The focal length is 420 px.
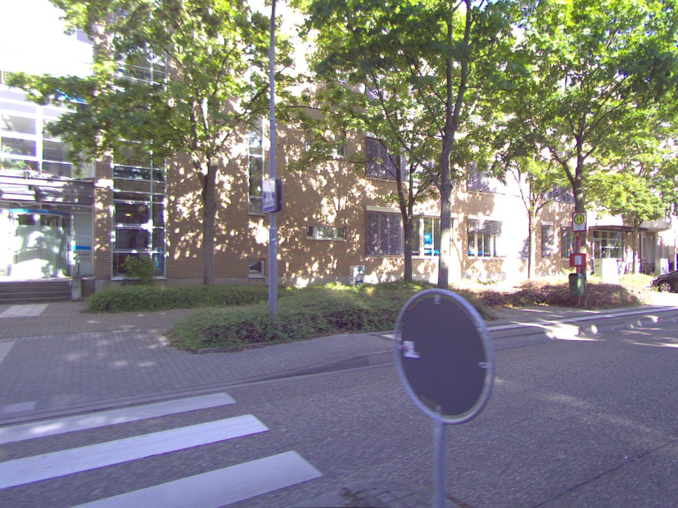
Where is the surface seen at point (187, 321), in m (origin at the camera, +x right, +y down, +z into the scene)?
(-2.92, 1.25, 8.04)

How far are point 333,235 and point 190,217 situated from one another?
6956 millimetres

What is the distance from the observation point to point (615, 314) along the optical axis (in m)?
11.1

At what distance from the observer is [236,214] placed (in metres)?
17.7

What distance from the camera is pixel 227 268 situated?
1746 centimetres

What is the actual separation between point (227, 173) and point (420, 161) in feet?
31.4

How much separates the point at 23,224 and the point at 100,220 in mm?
5196

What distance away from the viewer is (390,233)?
76.6 feet

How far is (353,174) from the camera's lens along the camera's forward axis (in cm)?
2130

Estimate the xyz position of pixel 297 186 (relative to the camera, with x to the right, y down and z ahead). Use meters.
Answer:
(-1.94, -3.05, 19.72)

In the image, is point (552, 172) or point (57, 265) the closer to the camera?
point (57, 265)

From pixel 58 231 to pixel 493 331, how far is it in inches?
727

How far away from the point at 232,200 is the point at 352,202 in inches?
252

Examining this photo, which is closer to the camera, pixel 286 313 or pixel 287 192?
pixel 286 313

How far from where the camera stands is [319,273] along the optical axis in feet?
66.4

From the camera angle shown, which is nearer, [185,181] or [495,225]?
[185,181]

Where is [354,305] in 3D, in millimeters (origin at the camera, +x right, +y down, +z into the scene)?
(339, 1059, 8933)

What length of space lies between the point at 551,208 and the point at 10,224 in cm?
3175

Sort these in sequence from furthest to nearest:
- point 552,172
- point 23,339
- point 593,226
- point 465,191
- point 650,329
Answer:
point 593,226, point 465,191, point 552,172, point 650,329, point 23,339

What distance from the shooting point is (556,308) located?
12.2 m

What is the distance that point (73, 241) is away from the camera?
19549mm

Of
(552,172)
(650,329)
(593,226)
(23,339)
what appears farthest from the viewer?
(593,226)

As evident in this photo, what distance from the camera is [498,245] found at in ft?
88.1
